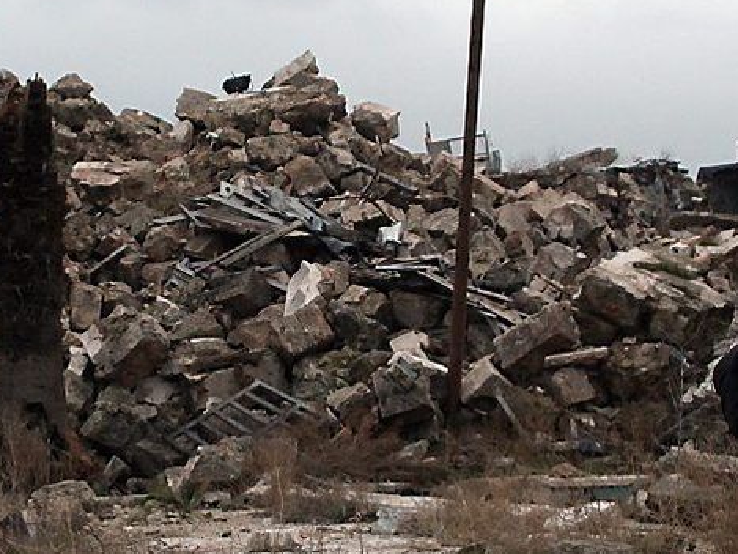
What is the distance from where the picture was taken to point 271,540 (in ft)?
32.5

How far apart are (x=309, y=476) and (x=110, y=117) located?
10.7 meters

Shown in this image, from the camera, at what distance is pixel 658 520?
9835 millimetres

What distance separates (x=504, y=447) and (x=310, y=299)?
8.77 feet

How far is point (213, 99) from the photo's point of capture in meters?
22.8

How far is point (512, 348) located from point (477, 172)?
6.21 m

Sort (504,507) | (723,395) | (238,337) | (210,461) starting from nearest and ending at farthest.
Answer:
(723,395) → (504,507) → (210,461) → (238,337)

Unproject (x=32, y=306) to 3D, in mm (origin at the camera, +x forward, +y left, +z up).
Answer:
(14527, 2854, -249)

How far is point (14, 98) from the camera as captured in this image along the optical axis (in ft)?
49.7

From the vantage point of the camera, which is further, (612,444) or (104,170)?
(104,170)

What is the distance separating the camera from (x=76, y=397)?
15.7 metres

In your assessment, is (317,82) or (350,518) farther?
(317,82)

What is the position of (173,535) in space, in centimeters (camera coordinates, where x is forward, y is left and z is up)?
(1108, 125, -166)

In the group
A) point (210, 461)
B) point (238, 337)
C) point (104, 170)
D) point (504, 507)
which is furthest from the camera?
point (104, 170)

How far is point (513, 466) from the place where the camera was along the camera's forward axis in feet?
46.2

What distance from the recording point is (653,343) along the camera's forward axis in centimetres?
1607

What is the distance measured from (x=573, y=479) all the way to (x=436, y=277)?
4.77 m

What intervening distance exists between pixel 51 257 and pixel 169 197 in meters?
5.20

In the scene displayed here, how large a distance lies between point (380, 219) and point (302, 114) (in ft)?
8.80

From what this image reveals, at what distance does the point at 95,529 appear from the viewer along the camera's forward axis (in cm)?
1013

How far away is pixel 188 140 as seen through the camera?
2158cm

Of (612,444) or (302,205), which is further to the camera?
(302,205)

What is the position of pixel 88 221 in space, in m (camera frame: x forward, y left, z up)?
(19.92, 3.25, 0.65)
